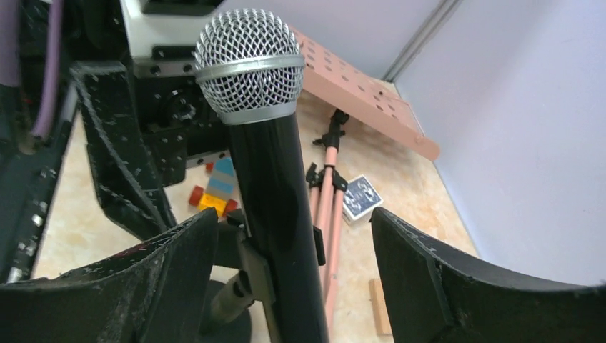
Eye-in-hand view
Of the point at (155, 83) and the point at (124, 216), the point at (124, 216) is lower.
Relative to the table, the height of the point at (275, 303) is 228 millimetres.
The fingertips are 268 millimetres off the table.
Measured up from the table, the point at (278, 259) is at 250 millimetres.
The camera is 389 millimetres above the table.
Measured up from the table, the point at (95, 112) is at 253 millimetres.
